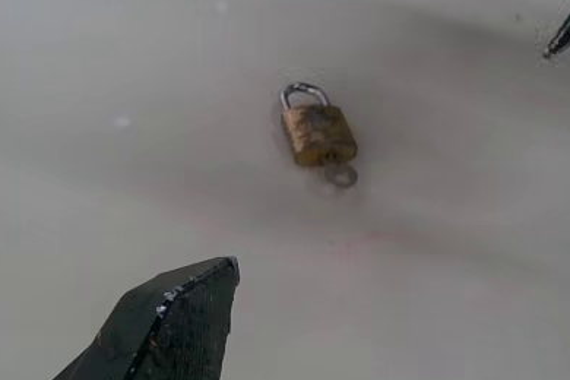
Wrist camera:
The brass padlock at pixel (317, 129) — how wide is it in reality in centimeters? Leave out the unit.
Answer: 2.3
